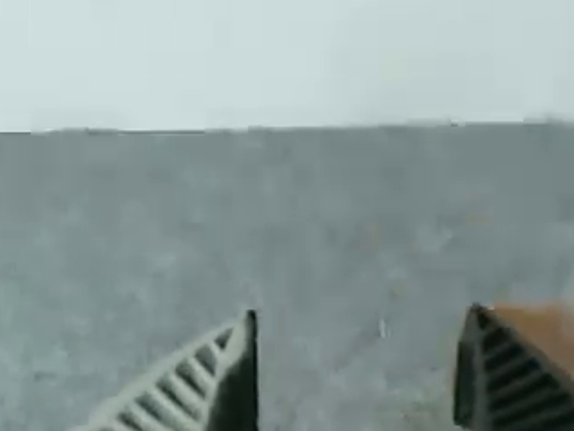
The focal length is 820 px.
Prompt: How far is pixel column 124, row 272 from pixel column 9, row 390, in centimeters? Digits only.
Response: 7

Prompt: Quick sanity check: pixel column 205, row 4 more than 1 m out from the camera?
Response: No.

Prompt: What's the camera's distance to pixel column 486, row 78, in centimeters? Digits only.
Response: 49

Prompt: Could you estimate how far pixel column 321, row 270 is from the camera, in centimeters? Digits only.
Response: 39

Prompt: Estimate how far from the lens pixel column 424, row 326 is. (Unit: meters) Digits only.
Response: 0.37

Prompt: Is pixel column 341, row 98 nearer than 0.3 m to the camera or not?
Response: No.

